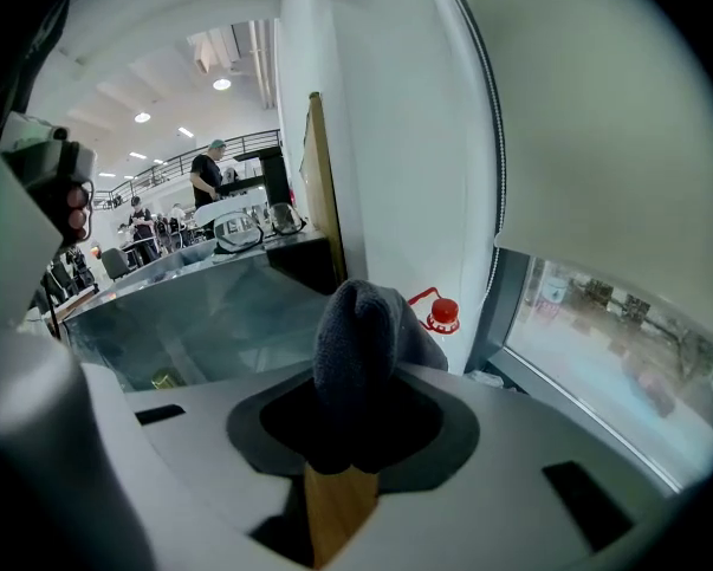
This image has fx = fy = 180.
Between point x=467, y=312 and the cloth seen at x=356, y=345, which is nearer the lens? the cloth seen at x=356, y=345
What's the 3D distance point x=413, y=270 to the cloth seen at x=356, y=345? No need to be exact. 173 mm
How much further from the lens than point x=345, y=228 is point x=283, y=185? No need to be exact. 88 mm
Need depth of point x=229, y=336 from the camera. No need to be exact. 172 mm
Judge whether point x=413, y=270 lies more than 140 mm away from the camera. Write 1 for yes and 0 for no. 1
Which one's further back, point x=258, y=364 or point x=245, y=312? point x=258, y=364
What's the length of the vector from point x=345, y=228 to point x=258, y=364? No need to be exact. 209 mm
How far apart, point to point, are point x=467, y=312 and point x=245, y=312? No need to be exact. 357 mm
